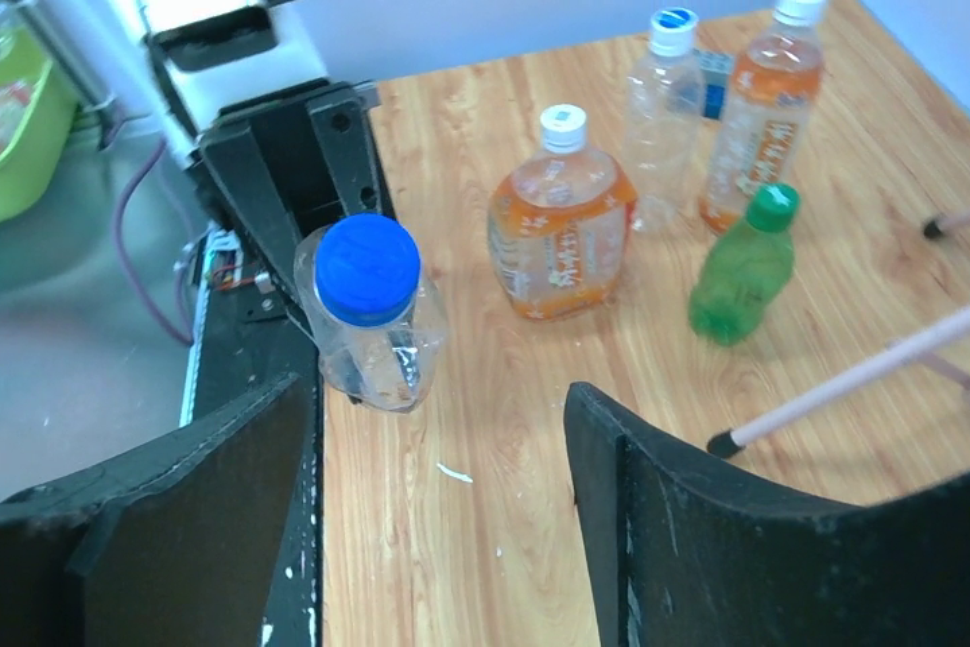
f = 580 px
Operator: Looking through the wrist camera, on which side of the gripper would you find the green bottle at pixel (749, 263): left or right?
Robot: right
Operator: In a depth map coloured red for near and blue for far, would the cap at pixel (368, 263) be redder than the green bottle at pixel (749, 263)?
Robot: yes
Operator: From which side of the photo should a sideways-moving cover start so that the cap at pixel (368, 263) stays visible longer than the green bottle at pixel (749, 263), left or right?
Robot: right
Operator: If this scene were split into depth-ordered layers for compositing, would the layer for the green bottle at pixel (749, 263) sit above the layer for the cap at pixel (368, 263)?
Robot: no
